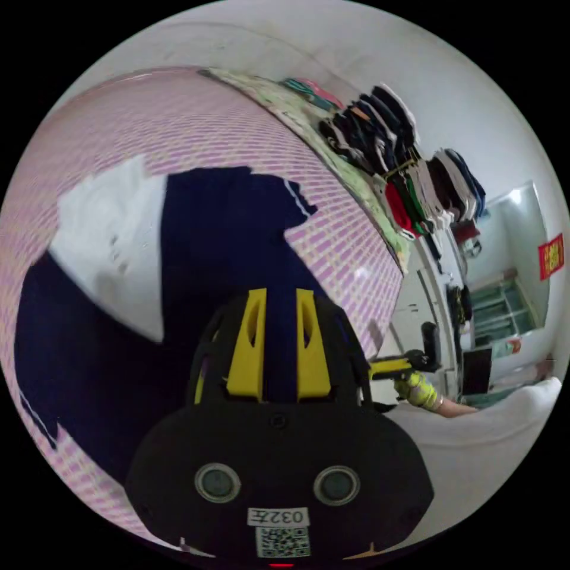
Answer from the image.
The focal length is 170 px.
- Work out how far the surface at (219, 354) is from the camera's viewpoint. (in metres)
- 0.073 metres
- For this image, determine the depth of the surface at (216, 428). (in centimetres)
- 4.1 centimetres
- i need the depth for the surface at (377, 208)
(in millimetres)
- 618 millimetres
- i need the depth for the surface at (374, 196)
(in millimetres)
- 633 millimetres
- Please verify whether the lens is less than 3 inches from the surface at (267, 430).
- Yes
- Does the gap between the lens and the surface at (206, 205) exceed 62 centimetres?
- No
